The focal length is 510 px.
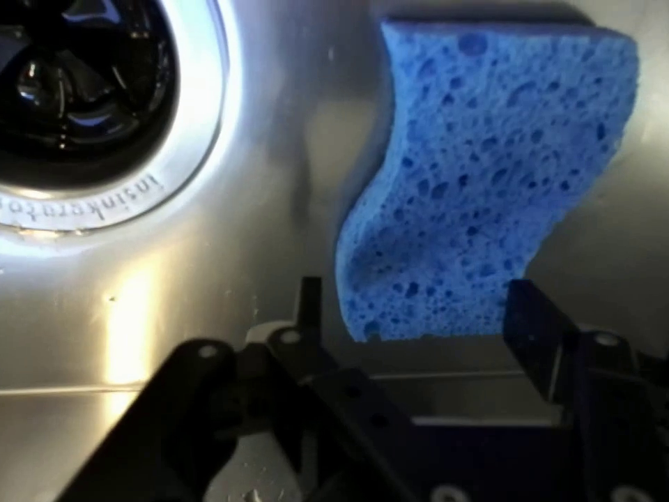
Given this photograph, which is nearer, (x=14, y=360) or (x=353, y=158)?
(x=353, y=158)

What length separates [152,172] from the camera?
17.0cm

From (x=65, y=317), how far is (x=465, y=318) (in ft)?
0.505

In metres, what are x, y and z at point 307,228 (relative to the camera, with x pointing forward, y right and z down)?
(0.190, -0.010, -0.008)

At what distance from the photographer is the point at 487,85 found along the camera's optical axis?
14.3 cm

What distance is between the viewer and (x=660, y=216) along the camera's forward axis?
207 millimetres

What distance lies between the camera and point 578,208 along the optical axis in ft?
0.657

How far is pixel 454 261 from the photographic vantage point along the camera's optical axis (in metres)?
0.179

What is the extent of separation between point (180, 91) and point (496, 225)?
0.110 meters

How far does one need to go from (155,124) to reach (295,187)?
5.4 cm

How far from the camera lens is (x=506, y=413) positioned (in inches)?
9.54

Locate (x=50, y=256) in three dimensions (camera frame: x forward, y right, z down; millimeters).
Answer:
(181, -102, 2)

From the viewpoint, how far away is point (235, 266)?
0.195 meters

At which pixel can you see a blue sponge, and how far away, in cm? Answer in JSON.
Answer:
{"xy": [478, 182], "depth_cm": 16.2}

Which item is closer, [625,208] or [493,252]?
[493,252]

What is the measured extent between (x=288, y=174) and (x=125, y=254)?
0.067 meters

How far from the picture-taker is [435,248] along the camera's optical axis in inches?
6.88

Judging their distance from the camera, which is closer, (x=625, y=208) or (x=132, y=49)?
(x=132, y=49)
